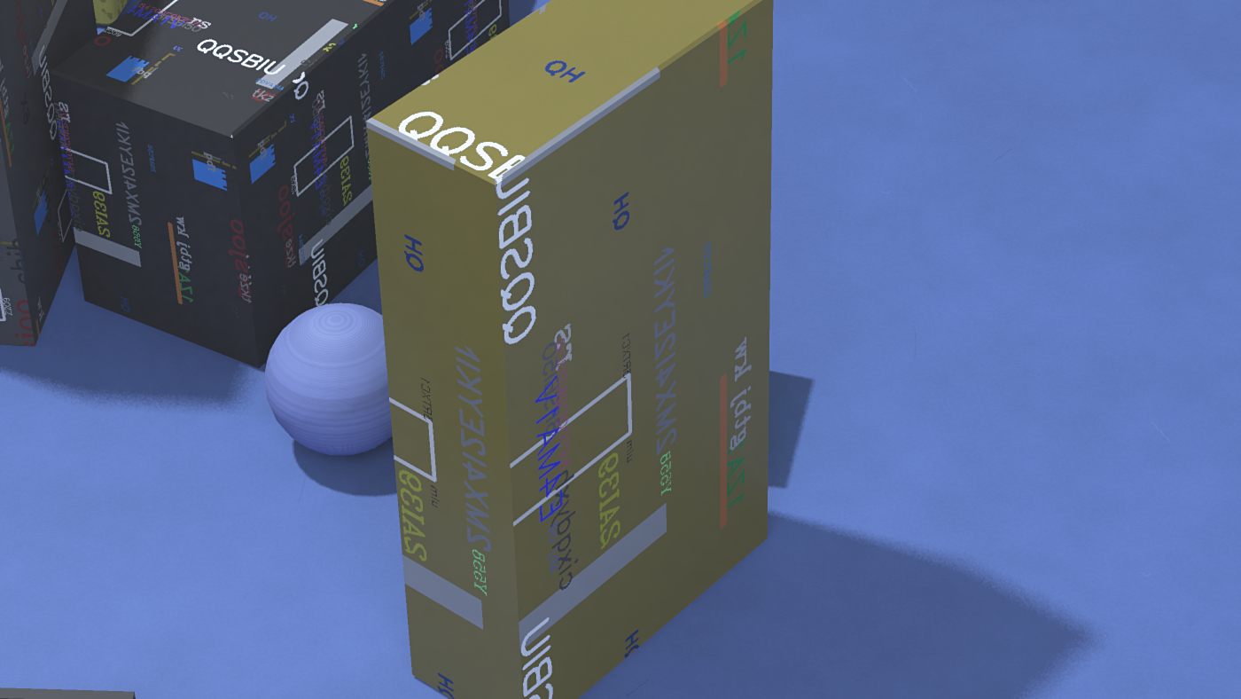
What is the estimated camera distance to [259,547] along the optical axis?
2.773 ft

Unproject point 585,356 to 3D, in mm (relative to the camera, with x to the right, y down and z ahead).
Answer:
(-8, 1, 739)

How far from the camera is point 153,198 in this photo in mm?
883

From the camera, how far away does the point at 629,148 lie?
71.9cm

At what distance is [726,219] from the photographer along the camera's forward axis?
0.763m

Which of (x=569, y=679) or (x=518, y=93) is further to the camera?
(x=569, y=679)

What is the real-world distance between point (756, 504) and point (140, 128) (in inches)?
7.53

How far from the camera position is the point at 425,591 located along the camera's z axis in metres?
0.784

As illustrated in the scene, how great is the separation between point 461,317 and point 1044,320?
24.6 cm

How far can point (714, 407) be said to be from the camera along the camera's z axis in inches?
31.28

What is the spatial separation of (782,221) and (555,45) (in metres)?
0.236

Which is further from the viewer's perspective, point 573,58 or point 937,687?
point 937,687

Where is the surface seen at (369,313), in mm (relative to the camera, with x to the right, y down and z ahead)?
(-65, -9, 859)

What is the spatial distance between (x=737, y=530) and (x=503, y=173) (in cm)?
17.2

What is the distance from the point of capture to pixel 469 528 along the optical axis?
75.7 centimetres

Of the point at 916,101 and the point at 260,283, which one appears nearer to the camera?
the point at 260,283

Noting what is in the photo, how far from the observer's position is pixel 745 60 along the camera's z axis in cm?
74.2
